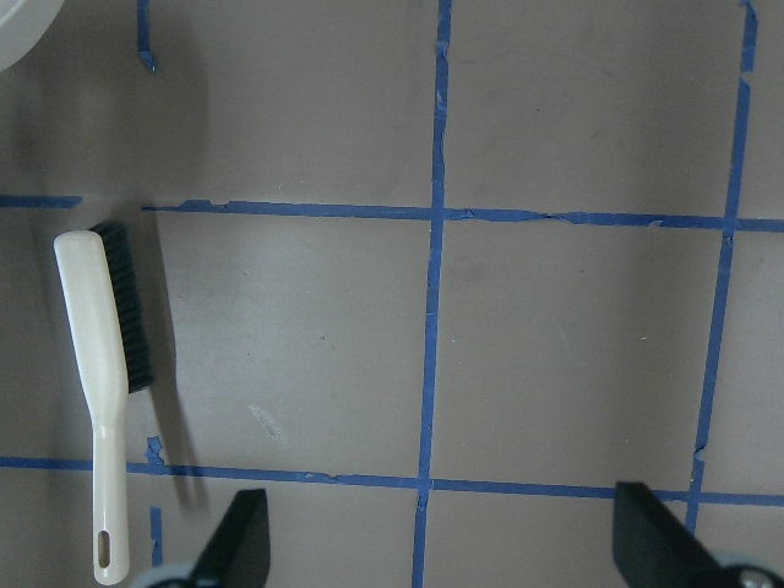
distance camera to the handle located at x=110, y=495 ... 44.9 centimetres
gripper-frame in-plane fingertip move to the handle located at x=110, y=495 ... 23.7 centimetres to the left, then 13.3 centimetres down
